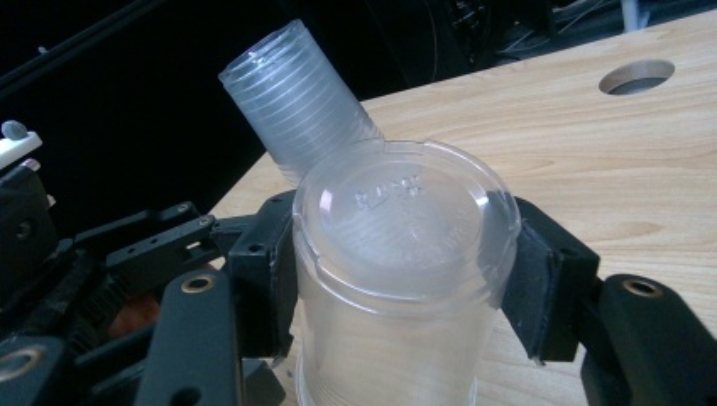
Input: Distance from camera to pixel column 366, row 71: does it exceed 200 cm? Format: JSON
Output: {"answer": false}
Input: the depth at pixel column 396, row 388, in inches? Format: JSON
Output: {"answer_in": 3.3}
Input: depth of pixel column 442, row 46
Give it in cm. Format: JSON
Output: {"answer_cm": 150.1}
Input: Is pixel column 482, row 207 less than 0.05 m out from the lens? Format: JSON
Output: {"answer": false}
